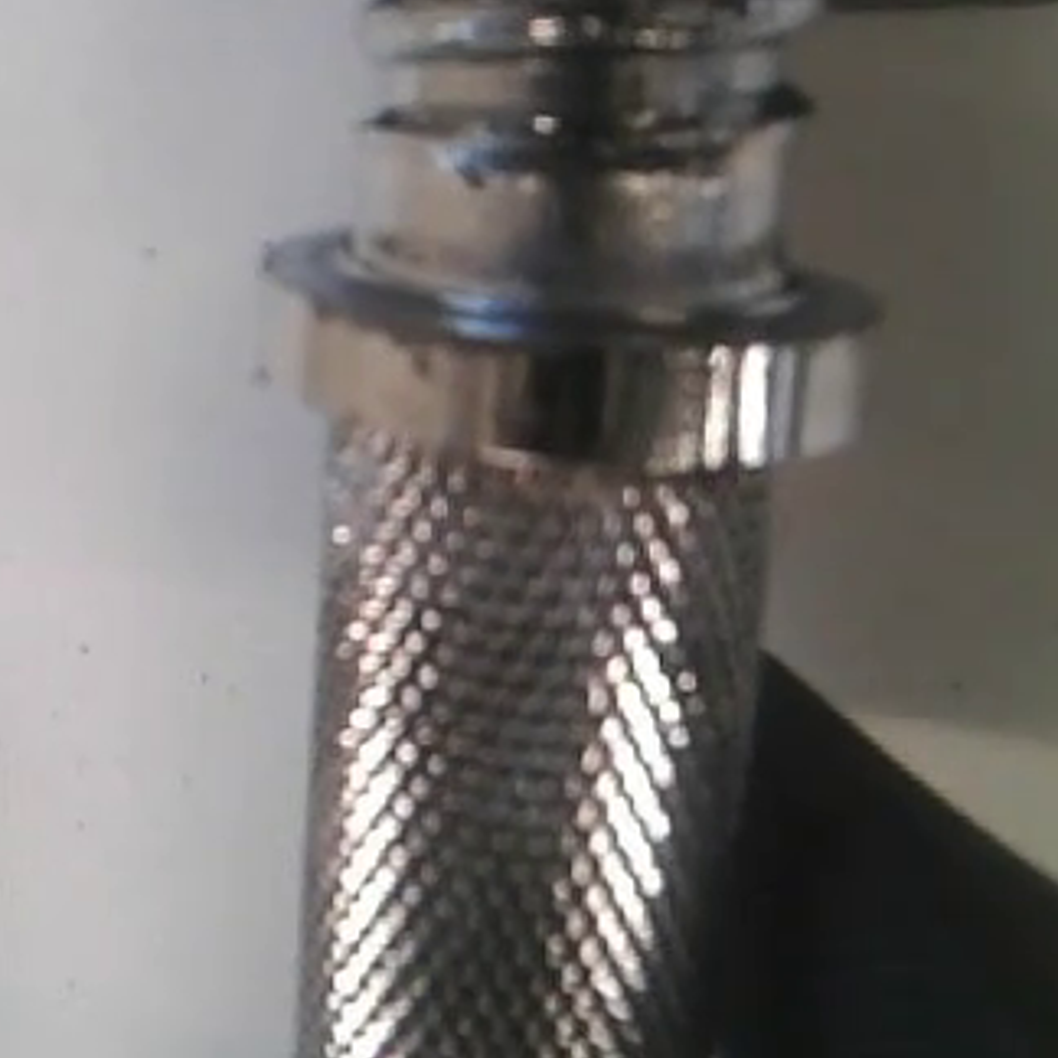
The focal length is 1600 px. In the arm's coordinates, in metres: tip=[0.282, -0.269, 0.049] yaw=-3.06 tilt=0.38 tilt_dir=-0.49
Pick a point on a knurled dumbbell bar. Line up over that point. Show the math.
Knurled dumbbell bar: at (537, 834)
Going straight down, the gripper lands at: (433, 618)
Offset right in the picture ≈ 0.021 m
Offset up in the picture ≈ 0.010 m (as if seen from straight overhead; perspective puts the point's pixel below the landing spot)
Picture right, in the arm's axes = (cos(yaw), sin(yaw)) = (cos(-3.06), sin(-3.06)) = (-0.997, -0.082)
Picture up, in the arm's axes = (-sin(yaw), cos(yaw)) = (0.082, -0.997)
Move = offset right × picture right + offset up × picture up = 0.021 × (-0.997, -0.082) + 0.010 × (0.082, -0.997) = (-0.020, -0.012) m
Goal = tip + move = (0.282, -0.269) + (-0.020, -0.012) = (0.262, -0.281) m
Distance to move = √((-0.020)² + (-0.012)²) = 0.023 m
Lined up already (within 0.02 m)? 0.023 ≥ 0.02, so no
